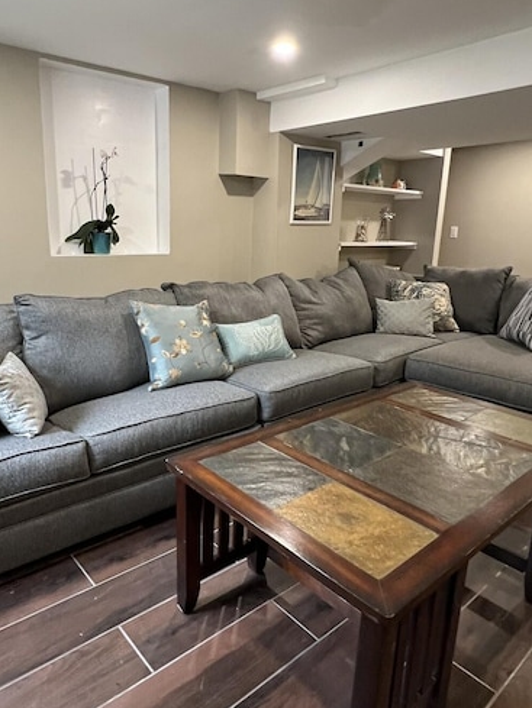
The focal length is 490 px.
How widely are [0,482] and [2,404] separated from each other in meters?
0.33

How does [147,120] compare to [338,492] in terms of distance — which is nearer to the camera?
[338,492]

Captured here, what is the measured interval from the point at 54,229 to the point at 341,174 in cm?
252

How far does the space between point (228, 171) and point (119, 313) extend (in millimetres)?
1913

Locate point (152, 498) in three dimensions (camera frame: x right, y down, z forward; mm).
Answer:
(-475, 594, 2026)

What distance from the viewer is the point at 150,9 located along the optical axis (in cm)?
222

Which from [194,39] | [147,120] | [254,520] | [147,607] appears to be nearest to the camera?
[254,520]

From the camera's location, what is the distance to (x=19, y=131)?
2.85 meters

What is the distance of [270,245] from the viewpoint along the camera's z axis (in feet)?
13.3

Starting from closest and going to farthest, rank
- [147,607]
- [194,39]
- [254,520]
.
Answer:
1. [254,520]
2. [147,607]
3. [194,39]

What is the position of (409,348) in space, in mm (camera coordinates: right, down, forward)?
(926, -46, 3339)

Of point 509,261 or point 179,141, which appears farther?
point 509,261

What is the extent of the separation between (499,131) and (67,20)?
9.55 ft

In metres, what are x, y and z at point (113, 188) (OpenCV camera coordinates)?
(-1.11, -1.20, 3.47)

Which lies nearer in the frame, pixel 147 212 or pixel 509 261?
pixel 147 212

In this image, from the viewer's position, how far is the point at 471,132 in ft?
11.9

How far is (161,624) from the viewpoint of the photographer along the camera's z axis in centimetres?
157

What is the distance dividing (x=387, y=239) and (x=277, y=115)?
7.56 ft

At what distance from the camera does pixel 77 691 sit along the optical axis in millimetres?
1338

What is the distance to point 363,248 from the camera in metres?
5.26

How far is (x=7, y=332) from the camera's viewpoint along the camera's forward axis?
6.91 feet

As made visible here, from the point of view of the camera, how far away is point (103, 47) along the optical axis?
272 cm

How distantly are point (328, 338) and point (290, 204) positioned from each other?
4.26 feet
